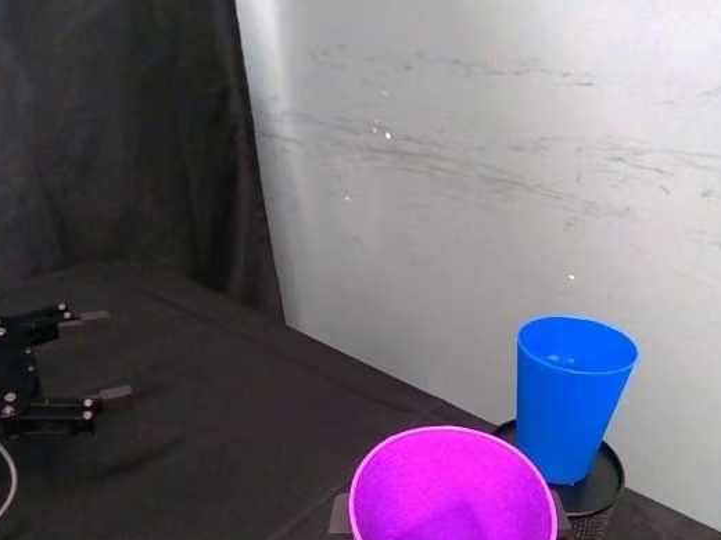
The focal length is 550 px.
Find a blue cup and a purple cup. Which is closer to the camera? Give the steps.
Blue cup: pixel (553, 432), depth ≈ 29.2 cm
Purple cup: pixel (452, 511), depth ≈ 16.9 cm
Depths: 16.9 < 29.2
Answer: purple cup
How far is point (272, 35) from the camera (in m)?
0.89
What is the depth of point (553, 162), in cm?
68.7
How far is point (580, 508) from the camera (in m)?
0.30
